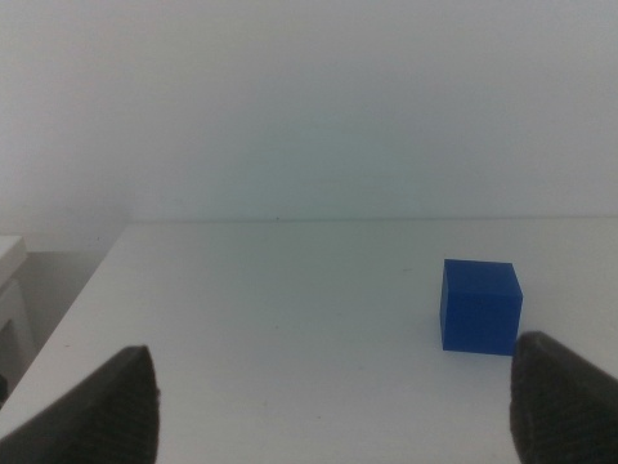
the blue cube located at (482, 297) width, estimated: 0.052 m
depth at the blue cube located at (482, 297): 0.406 m
